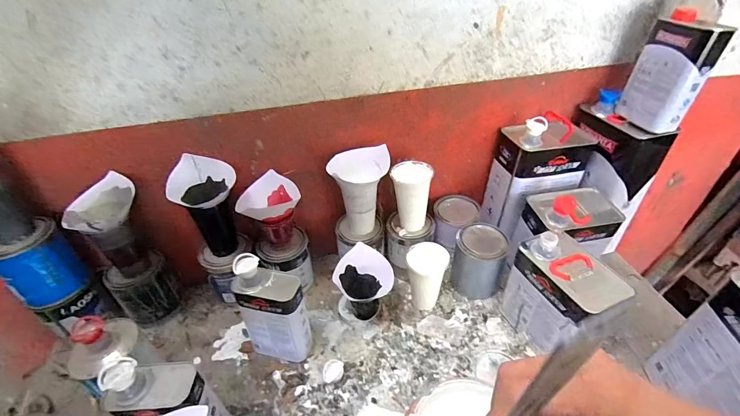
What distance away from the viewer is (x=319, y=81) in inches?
24.41

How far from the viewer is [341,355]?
681 millimetres

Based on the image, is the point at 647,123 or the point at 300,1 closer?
the point at 300,1

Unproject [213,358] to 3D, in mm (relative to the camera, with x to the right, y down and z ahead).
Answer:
(-307, 295, 691)

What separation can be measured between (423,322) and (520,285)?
208 mm

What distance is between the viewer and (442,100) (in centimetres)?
70.0

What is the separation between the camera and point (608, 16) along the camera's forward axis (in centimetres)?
67.5

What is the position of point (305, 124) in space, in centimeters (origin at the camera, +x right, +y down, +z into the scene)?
(-12.3, -16.1, 67.3)

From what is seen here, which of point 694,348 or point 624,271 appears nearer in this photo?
point 694,348

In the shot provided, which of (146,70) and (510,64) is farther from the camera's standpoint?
(510,64)

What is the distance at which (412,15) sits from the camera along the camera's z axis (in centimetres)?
59.3

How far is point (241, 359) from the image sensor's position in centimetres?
69.1

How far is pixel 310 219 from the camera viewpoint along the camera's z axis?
0.825 metres

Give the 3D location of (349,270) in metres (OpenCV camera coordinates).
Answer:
(-0.042, 0.128, 0.724)

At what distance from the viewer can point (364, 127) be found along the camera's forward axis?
0.707 m

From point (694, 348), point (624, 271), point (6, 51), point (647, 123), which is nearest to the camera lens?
point (6, 51)

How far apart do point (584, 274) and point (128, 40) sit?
0.801 m

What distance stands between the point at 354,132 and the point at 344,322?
1.296ft

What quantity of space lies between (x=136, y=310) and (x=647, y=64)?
1.120 m

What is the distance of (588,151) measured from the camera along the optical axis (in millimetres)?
743

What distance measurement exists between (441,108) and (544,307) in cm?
41.9

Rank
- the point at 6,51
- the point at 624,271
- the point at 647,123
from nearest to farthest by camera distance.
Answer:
the point at 6,51 → the point at 647,123 → the point at 624,271

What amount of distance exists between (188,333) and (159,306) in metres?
0.082
